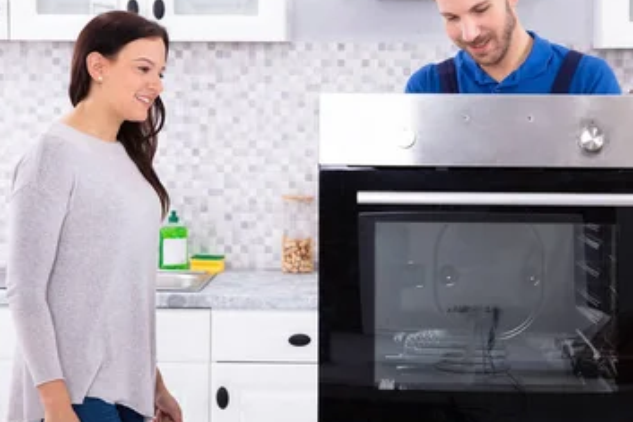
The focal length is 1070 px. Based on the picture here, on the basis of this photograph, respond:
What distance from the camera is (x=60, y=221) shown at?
185 cm

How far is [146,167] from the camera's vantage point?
208 cm

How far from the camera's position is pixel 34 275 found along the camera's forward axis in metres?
1.82

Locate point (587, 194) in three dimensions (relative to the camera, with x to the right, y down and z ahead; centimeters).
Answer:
(35, -2, 137)

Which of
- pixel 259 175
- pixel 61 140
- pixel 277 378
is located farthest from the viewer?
pixel 259 175

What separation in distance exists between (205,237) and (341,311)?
2015 millimetres

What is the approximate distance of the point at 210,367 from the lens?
9.24 ft

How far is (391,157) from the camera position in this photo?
1378 mm

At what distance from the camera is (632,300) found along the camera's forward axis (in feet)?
4.47

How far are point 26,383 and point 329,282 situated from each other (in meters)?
0.75

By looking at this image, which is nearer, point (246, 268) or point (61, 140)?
point (61, 140)

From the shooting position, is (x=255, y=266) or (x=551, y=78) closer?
(x=551, y=78)

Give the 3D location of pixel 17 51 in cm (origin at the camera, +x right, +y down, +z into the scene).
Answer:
(-93, -50, 341)

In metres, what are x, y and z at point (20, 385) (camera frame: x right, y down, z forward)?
(-0.52, 0.30, 1.92)

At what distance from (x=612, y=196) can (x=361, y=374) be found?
40 cm

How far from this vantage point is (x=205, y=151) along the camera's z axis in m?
3.37

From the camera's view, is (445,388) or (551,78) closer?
(445,388)

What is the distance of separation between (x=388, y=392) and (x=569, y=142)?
40 cm

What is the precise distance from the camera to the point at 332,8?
3282 millimetres

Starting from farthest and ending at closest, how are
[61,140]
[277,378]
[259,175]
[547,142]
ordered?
[259,175]
[277,378]
[61,140]
[547,142]

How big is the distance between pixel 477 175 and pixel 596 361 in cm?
29

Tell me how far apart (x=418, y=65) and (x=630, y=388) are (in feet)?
6.59

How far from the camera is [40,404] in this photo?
1.89 meters
